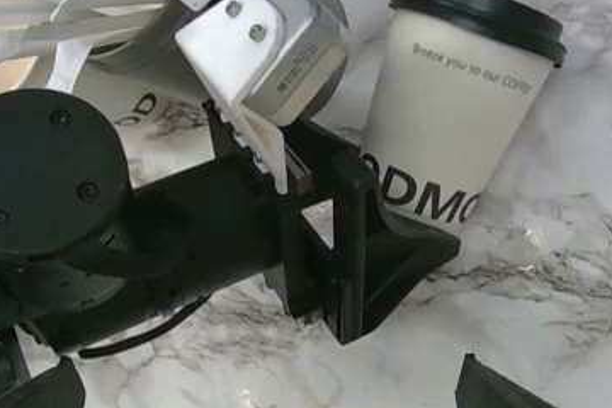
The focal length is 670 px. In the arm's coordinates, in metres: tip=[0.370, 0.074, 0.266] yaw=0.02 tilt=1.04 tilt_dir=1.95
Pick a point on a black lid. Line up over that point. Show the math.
Black lid: pixel (470, 7)
Going straight down, the gripper lands at: (522, 349)
Gap right in the image ~ 0.003 m
Gap up in the image ~ 0.152 m
Image right, in the arm's axes = (cos(yaw), sin(yaw)) = (cos(0.02), sin(0.02)) = (1.000, 0.020)
Image up, in the arm's axes = (-sin(yaw), cos(yaw)) = (-0.020, 1.000)
Move = gap right * image right + gap up * image up = 0.003 * (1.000, 0.020) + 0.152 * (-0.020, 1.000) = (0.000, 0.152) m
New position = tip + move = (0.370, 0.074) + (0.000, 0.152) = (0.370, 0.226) m
Length of the move = sqrt(0.000**2 + 0.152**2) = 0.152 m
Already lined up (within 0.02 m)? 0.152 >= 0.02, so no
